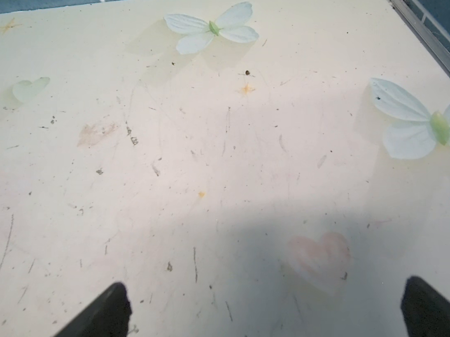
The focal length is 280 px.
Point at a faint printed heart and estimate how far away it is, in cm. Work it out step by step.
Location: (319, 261)
Edge pixels: (293, 269), (349, 261)
Apparent span = sqrt((349 - 293)^2 + (269 - 261)^2) = 57 px
True span ≈ 3.3 cm
Distance from the camera = focal length * true span / apparent span = 280 * 3.3 / 57 = 16.2 cm
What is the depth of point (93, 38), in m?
0.313
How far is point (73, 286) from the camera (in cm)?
16.0
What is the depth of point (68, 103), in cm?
25.1
